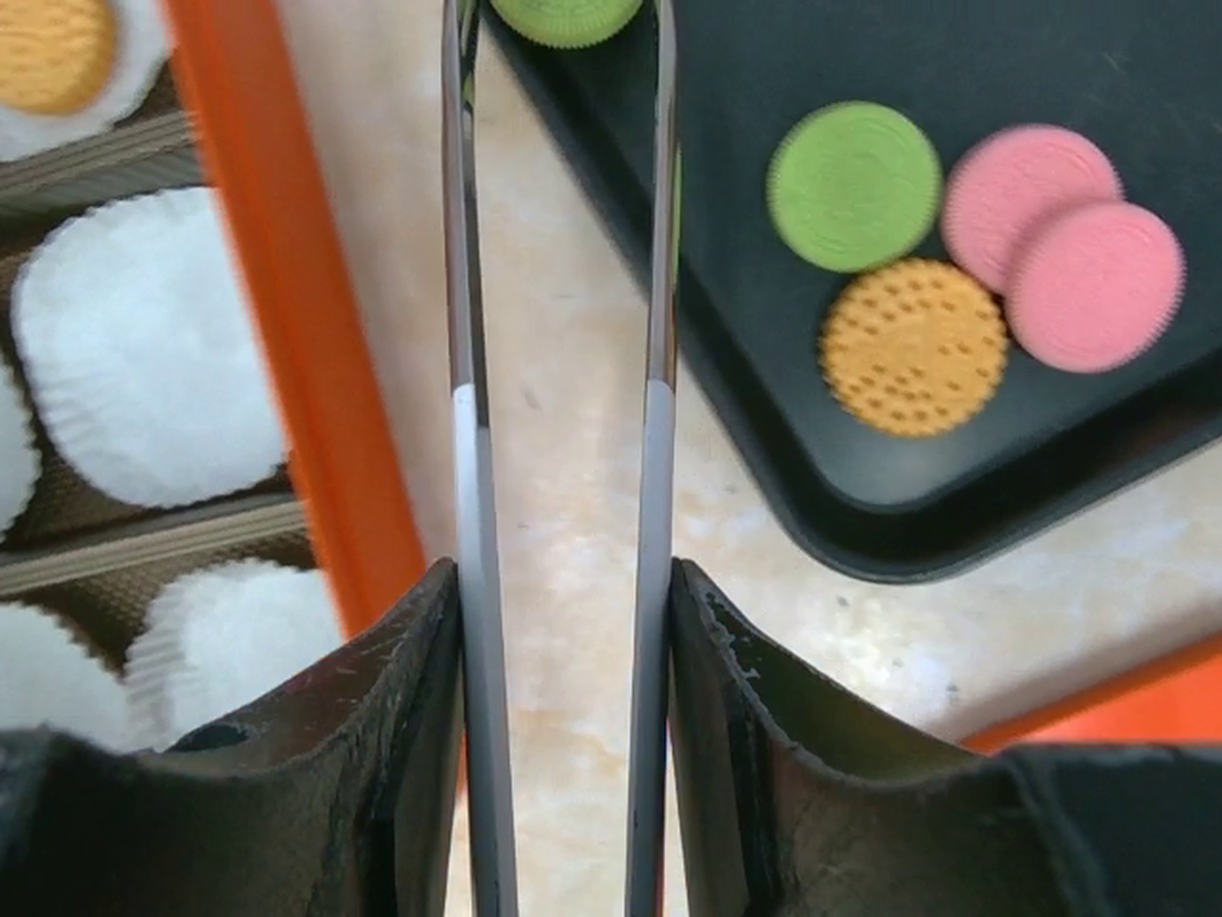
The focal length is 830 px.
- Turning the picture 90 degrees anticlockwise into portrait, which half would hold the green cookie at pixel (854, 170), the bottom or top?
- Top
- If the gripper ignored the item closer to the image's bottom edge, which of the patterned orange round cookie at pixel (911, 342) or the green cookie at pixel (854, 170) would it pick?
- The green cookie
